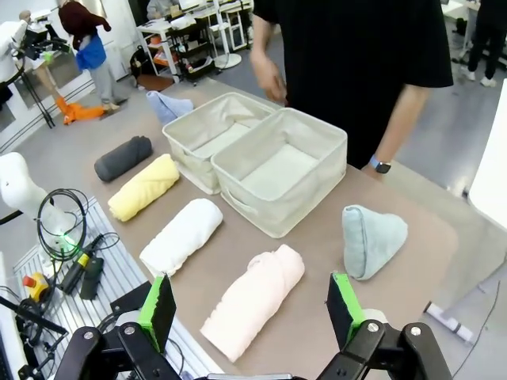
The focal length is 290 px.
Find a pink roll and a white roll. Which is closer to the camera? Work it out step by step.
Pink roll: at (253, 301), depth ≈ 49.8 cm
White roll: at (183, 237), depth ≈ 62.3 cm
Compare the depths: 49.8 < 62.3
Answer: pink roll
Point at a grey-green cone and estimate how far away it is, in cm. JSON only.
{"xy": [371, 239], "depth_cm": 48.0}
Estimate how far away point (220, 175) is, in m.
0.66
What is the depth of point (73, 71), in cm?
334.1
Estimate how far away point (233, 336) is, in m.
0.47
